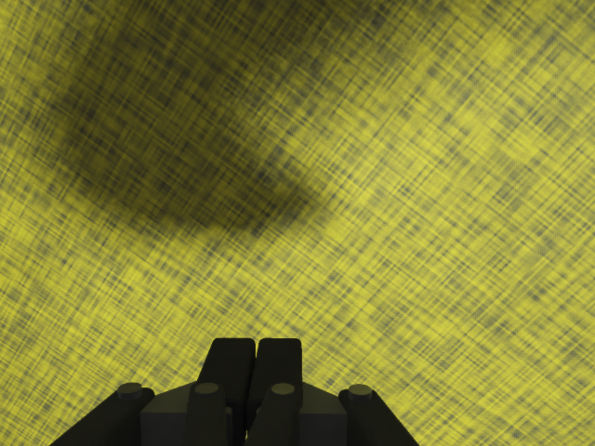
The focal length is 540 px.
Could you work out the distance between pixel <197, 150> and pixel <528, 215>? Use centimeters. That's roughly 13.7 cm.
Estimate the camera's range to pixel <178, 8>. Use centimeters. Roughly 20.6 cm from the viewpoint.
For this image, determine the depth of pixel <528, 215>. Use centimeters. Pixel <528, 215> sits about 21.3 cm away.
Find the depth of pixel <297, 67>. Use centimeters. Estimated at 20.7 cm.
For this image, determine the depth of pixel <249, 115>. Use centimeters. About 21.6 cm from the camera.
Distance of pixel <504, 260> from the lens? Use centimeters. I'd say 22.1 cm.
